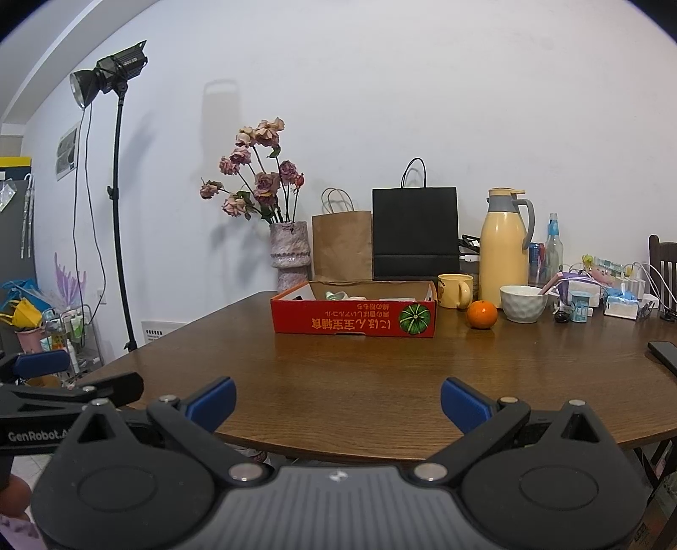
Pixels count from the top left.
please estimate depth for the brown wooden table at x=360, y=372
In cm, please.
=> 45.3 centimeters
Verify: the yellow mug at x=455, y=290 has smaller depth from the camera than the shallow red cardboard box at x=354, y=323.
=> no
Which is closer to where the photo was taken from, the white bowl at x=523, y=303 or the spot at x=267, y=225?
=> the white bowl at x=523, y=303
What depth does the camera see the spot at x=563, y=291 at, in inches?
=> 26.3 inches
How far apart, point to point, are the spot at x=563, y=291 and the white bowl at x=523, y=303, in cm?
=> 20.5 centimeters
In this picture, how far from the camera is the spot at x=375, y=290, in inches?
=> 31.9 inches
